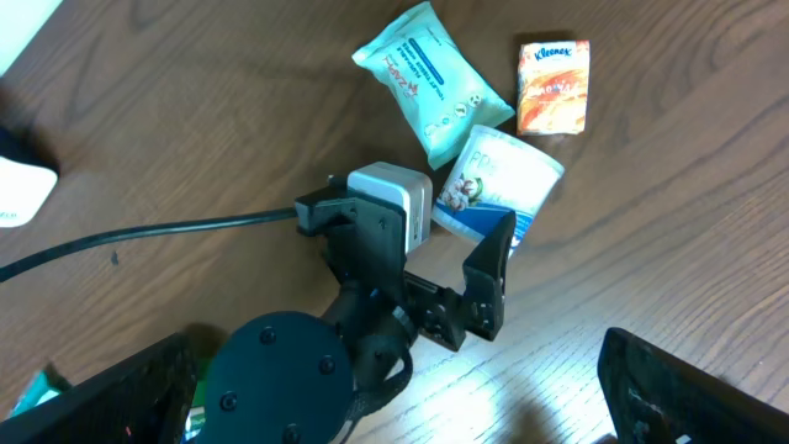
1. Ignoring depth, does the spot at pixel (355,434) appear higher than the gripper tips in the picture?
No.
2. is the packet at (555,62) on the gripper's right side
Yes
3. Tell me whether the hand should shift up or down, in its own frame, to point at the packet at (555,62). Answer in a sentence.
To aim directly at the packet at (555,62), the end effector must shift, in its own frame, up.
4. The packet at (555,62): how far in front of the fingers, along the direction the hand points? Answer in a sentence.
The packet at (555,62) lies ahead of the gripper tips, along the gripper axis, by 28 centimetres.
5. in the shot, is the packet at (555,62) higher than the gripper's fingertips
Yes.
